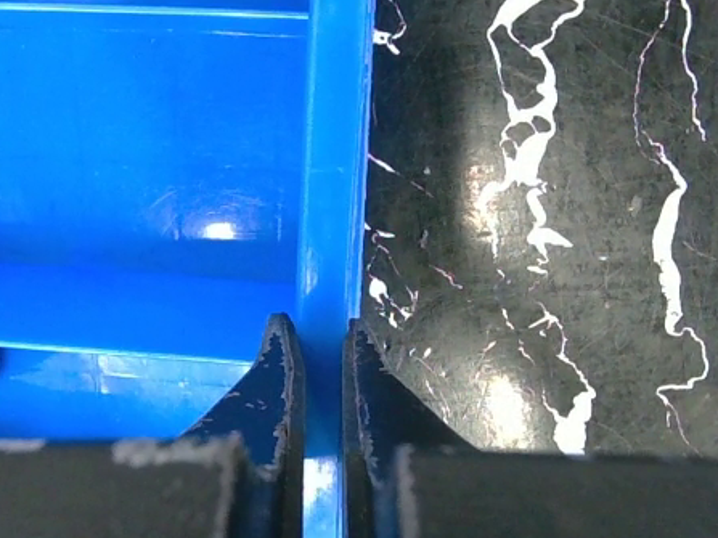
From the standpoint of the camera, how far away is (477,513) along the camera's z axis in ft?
0.114

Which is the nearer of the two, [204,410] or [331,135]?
[331,135]

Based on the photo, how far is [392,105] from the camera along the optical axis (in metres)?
0.195

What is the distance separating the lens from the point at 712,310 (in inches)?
8.13

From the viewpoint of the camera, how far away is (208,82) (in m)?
0.193

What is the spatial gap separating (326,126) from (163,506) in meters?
0.088

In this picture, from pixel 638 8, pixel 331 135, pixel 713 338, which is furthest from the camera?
pixel 713 338

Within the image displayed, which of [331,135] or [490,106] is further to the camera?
[490,106]

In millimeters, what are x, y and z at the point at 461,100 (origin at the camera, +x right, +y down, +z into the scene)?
(31, -52, 193)

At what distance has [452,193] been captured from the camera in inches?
7.96

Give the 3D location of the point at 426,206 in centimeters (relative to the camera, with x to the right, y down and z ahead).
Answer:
(2.2, -2.0, 20.4)

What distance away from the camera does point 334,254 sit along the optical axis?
120mm

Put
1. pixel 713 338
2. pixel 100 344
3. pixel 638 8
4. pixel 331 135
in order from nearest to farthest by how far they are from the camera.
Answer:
pixel 331 135 < pixel 100 344 < pixel 638 8 < pixel 713 338

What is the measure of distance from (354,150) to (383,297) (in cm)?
10.4

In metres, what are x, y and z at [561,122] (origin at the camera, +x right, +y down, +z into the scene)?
(0.062, -0.045, 0.193)

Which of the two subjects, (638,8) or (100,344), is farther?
(638,8)

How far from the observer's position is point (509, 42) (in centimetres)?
18.7

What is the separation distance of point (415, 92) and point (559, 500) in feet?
0.572

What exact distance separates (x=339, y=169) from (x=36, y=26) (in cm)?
13.5

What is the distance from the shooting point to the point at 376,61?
0.629 ft

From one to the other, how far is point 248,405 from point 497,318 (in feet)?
0.449

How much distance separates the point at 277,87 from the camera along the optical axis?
0.193 metres

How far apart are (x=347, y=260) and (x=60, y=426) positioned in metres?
0.170
